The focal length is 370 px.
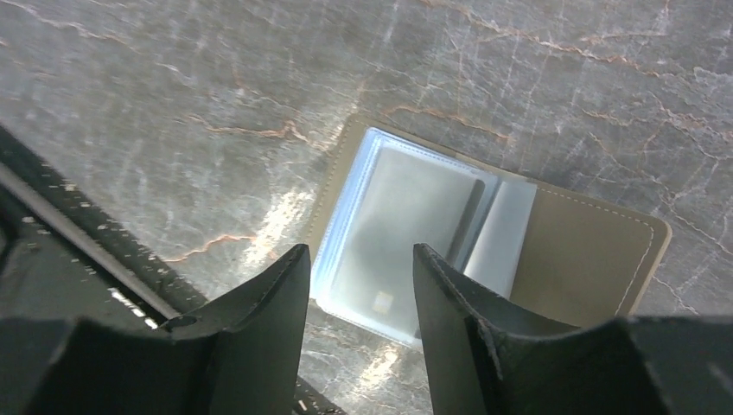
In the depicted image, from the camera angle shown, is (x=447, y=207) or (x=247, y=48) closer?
(x=447, y=207)

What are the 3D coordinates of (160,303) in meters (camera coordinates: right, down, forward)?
(-0.126, 0.059, 0.229)

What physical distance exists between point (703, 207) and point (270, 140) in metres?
0.216

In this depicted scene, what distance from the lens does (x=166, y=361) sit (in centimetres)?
4.7

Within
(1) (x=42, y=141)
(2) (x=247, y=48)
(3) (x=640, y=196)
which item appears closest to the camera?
(3) (x=640, y=196)

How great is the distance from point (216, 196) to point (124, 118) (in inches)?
2.89

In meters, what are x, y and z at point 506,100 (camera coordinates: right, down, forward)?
(0.070, -0.053, 0.183)

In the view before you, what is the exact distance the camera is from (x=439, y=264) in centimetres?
11.5

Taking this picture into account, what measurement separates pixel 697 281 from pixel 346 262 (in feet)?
0.554

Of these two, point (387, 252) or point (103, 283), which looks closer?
point (387, 252)

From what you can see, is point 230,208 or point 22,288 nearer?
point 230,208

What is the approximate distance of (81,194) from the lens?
229mm

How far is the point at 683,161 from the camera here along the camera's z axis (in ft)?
0.566

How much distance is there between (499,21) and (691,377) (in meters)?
0.187

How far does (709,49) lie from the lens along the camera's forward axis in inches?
6.59

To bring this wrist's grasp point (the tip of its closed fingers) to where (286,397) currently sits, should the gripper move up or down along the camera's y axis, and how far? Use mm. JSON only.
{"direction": "down", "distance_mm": 35}

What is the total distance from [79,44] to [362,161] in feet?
0.606

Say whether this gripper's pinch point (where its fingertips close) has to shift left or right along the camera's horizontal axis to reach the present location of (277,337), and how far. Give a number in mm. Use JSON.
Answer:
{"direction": "left", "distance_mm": 20}

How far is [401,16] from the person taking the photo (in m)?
0.187

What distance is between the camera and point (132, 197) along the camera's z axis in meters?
0.221

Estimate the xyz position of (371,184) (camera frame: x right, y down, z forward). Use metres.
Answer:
(0.003, -0.012, 0.186)

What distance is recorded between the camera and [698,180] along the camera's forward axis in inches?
6.78

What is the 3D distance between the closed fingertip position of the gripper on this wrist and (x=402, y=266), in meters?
0.043

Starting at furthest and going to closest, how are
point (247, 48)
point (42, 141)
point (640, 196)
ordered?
point (42, 141) → point (247, 48) → point (640, 196)

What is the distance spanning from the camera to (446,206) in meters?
0.180

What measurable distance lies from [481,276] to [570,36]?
12.1 cm

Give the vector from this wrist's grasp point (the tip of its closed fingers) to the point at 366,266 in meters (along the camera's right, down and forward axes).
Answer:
(0.002, 0.012, 0.040)
